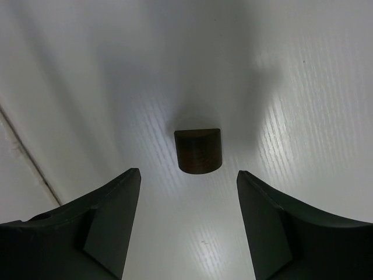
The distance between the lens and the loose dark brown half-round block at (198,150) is 17 cm.
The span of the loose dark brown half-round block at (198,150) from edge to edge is 3 cm.
